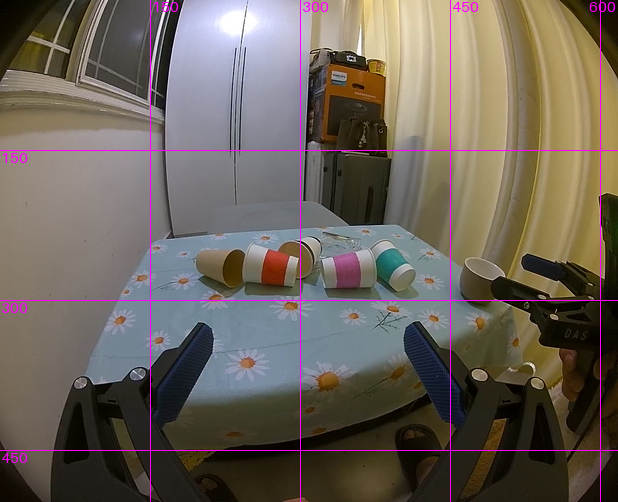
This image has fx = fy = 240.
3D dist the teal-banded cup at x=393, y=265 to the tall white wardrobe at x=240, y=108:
150.2 centimetres.
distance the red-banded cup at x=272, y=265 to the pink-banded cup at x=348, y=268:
13.2 centimetres.
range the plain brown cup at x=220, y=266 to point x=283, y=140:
141.5 centimetres.
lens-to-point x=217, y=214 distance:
92.4 centimetres.
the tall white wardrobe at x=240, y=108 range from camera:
132.8 centimetres.
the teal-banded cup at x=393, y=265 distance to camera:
42.8 centimetres.
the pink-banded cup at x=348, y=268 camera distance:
40.9 centimetres.
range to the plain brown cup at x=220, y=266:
38.9 centimetres.
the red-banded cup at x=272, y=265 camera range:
40.7 centimetres.
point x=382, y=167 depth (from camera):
127.2 centimetres.
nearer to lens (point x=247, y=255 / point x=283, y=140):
Point x=247, y=255.
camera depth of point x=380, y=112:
131.3 centimetres.
